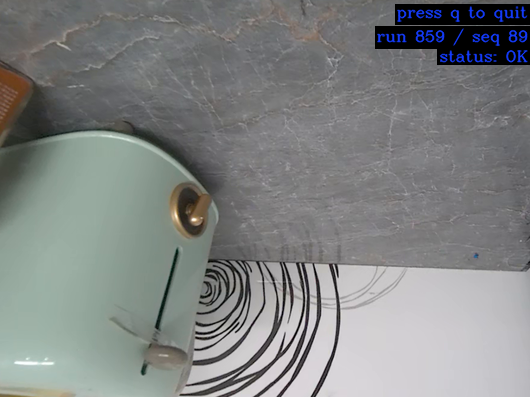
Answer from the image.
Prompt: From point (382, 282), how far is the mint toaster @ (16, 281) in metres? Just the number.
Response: 0.363

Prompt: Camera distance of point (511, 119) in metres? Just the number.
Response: 0.260

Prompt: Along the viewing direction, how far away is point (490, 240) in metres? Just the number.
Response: 0.387

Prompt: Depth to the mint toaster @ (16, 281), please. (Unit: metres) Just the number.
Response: 0.251

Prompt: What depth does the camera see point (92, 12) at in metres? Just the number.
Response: 0.248

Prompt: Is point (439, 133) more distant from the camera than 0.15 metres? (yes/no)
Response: yes

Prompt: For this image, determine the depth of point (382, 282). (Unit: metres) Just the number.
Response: 0.482

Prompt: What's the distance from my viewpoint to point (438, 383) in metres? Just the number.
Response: 0.420

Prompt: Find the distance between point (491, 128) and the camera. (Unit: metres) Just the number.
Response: 0.268

